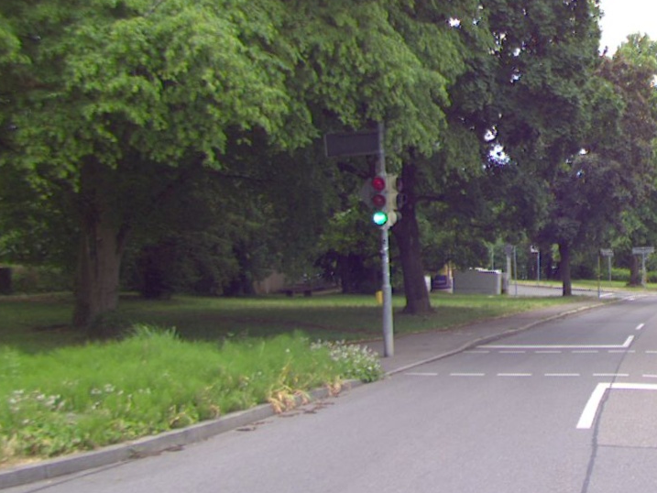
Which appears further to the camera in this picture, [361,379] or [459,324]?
[459,324]

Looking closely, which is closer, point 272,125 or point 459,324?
point 272,125

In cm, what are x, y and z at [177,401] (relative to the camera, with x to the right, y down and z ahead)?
(-122, 127, 817)

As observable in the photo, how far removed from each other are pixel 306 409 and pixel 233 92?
408 cm

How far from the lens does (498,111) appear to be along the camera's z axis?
67.6 ft

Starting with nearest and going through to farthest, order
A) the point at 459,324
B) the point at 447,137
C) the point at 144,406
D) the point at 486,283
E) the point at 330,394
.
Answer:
the point at 144,406 → the point at 330,394 → the point at 447,137 → the point at 459,324 → the point at 486,283

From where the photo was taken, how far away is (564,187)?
49322 millimetres

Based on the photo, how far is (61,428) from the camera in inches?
280

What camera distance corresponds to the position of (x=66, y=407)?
7.52 metres

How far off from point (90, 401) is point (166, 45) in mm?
5121

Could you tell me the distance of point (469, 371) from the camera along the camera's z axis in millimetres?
12974

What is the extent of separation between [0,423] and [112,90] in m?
5.25

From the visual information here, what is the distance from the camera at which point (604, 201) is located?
143 feet

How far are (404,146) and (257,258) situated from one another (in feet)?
82.9

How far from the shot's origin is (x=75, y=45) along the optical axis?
11617 millimetres

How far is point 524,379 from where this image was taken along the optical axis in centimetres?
1158

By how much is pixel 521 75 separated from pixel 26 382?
14.8 metres

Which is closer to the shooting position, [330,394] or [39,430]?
[39,430]

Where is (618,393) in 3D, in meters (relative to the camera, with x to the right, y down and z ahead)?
(3.23, 1.60, 9.79)

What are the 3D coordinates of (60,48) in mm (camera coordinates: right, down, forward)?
(-3054, -2256, 11826)

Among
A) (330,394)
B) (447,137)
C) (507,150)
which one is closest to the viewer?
(330,394)

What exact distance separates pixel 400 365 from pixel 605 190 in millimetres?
31038

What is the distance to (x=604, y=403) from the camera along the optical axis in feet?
29.5
